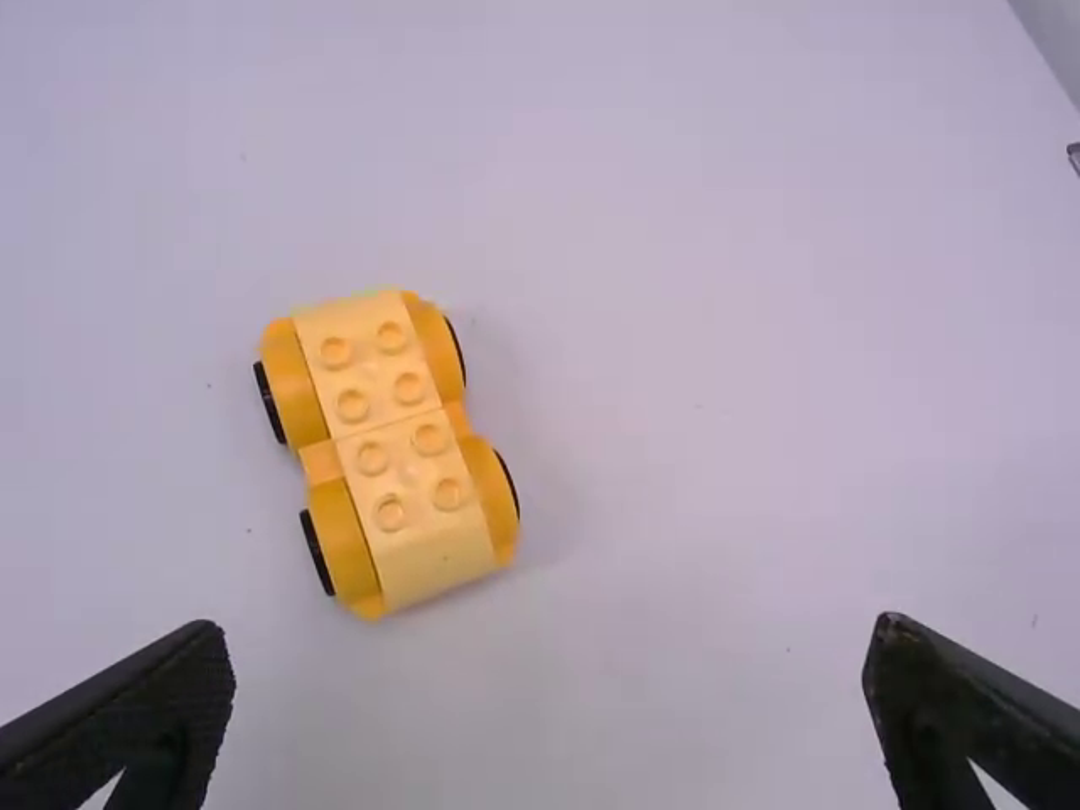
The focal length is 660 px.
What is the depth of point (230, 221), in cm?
23.0
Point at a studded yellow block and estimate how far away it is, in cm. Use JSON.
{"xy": [410, 515], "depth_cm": 17.6}
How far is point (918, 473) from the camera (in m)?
0.27
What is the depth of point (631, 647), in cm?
22.1
